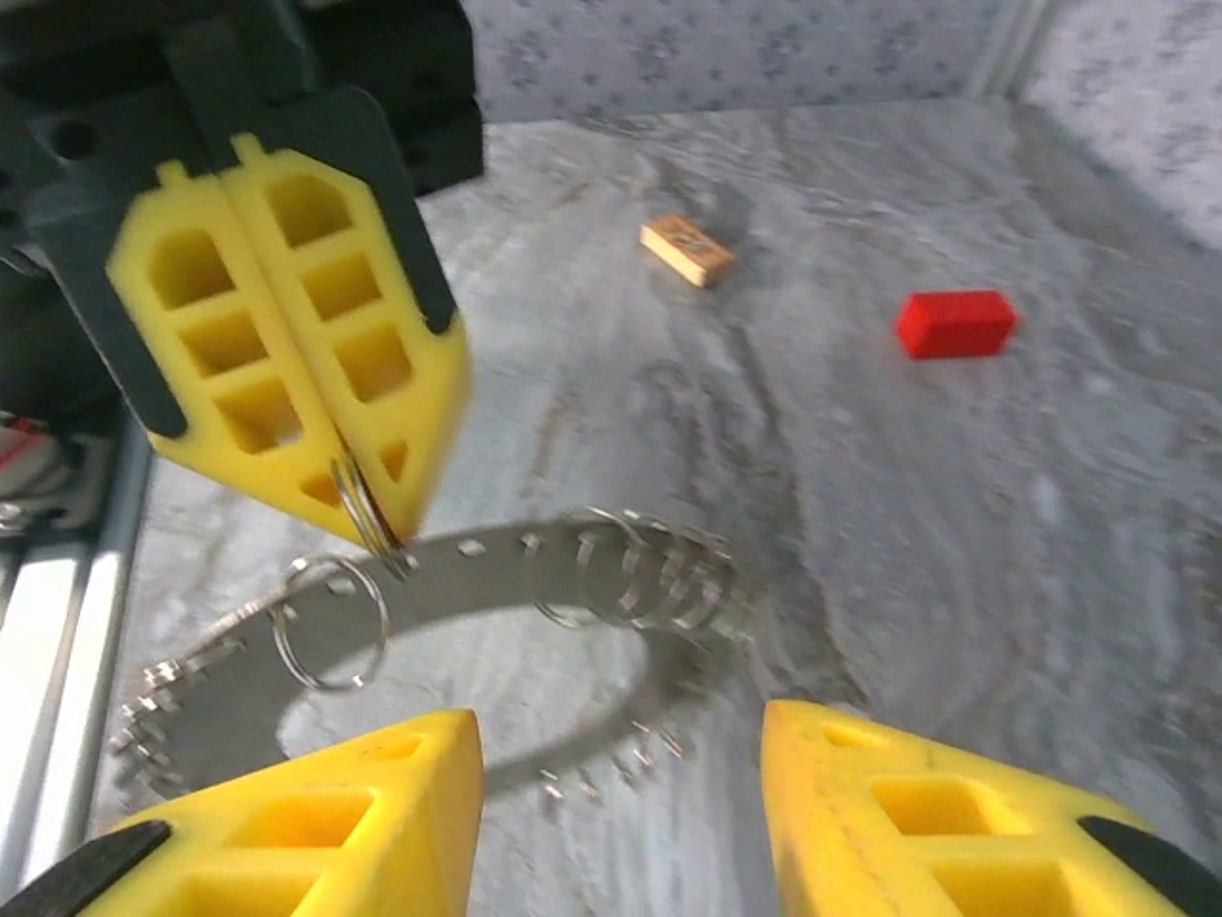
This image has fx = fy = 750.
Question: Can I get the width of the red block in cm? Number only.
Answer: 3.9

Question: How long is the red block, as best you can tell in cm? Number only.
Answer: 6.7

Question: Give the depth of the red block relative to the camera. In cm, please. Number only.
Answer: 43.8

